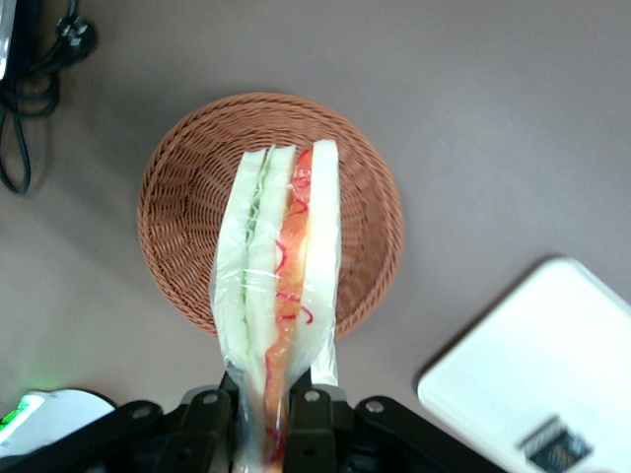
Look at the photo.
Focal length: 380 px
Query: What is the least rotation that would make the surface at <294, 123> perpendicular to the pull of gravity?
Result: 61°
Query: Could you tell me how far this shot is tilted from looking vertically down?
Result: 17°
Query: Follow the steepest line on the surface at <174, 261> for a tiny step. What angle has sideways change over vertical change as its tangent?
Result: 33°
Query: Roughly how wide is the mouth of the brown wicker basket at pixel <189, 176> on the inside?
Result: 264 millimeters
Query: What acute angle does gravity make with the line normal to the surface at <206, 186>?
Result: 2°
